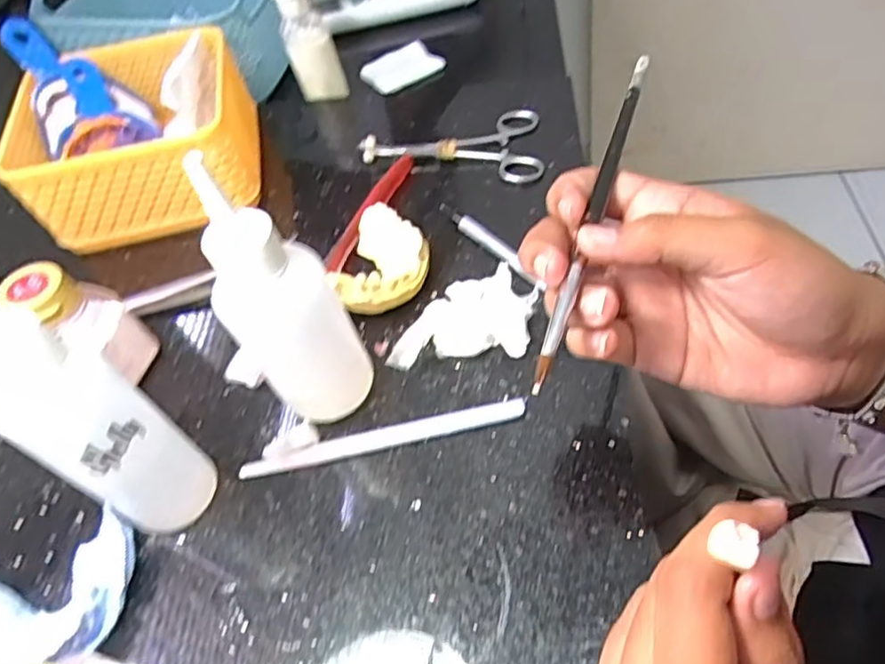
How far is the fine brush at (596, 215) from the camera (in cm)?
23.9
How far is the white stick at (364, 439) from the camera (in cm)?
31.4
